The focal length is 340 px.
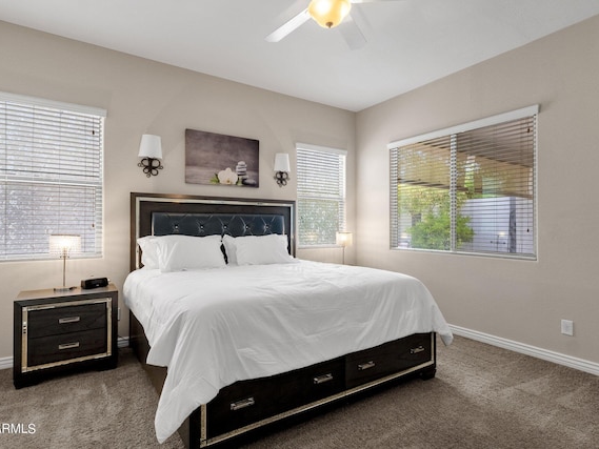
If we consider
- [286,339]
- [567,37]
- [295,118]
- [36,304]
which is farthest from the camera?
[295,118]

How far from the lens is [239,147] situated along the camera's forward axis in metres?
4.15

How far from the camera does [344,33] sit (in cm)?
241

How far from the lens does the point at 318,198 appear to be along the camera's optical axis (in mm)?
4955

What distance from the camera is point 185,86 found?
3818mm

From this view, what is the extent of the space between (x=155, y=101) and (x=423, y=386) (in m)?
3.67

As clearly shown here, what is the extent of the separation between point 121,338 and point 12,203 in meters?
1.57

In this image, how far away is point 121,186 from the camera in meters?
3.44

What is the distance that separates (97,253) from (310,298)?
2360mm

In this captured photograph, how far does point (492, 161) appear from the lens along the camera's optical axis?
363 centimetres

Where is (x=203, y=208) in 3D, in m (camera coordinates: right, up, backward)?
(-1.07, 0.18, -3.85)

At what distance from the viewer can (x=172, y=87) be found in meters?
3.74

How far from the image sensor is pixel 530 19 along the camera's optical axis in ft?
9.51

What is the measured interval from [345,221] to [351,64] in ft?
7.33

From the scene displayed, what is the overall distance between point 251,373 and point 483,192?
3.13 m

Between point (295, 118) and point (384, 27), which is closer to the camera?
point (384, 27)

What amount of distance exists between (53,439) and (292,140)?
3.82 m

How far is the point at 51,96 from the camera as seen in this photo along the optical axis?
3.11m

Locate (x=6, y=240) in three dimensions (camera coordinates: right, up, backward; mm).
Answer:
(-2525, -136, -2953)

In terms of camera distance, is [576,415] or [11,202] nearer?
[576,415]

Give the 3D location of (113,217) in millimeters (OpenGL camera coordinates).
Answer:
(-1844, 73, -3396)

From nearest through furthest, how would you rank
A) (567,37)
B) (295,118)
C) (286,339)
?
(286,339) < (567,37) < (295,118)

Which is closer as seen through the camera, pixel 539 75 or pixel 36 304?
pixel 36 304
